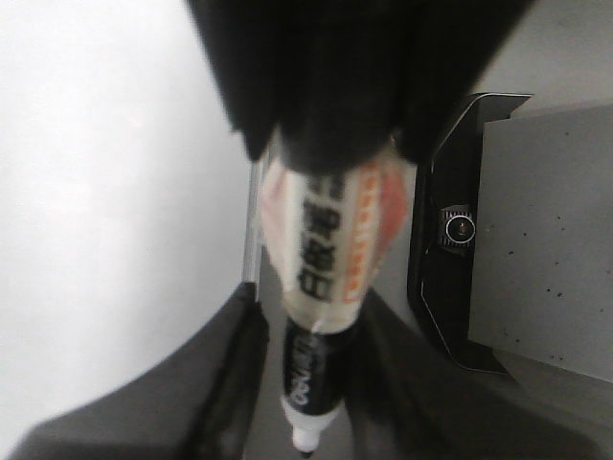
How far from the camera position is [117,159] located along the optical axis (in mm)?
281

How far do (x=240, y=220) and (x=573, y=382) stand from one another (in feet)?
1.568

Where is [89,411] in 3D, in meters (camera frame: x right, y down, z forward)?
(-0.029, 0.027, 0.063)

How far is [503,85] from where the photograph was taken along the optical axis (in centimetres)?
100.9

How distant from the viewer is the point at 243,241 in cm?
36.7

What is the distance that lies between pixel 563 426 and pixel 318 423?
0.063 m

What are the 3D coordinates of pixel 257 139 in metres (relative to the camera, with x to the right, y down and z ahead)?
(-0.008, -0.011, 0.073)

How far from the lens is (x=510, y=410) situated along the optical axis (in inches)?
2.62

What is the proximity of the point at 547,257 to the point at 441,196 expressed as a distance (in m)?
0.295

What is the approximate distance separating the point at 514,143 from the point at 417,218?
29.1 centimetres

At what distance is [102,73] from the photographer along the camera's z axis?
271 millimetres

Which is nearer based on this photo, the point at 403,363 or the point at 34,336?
the point at 403,363

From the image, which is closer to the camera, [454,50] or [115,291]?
[454,50]

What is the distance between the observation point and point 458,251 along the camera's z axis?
0.836 metres

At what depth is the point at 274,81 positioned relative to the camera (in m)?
0.063

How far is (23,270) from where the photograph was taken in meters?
0.244

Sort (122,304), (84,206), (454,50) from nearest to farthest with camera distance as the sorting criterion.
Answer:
(454,50) < (84,206) < (122,304)

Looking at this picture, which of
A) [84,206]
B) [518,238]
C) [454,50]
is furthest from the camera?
[518,238]

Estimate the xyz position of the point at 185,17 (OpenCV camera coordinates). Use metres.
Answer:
(-0.081, -0.126, 0.313)

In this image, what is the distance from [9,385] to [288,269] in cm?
22.7

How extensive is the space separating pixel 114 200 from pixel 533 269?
1.783 feet

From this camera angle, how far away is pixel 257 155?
0.257 ft

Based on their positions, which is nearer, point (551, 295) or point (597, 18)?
point (551, 295)
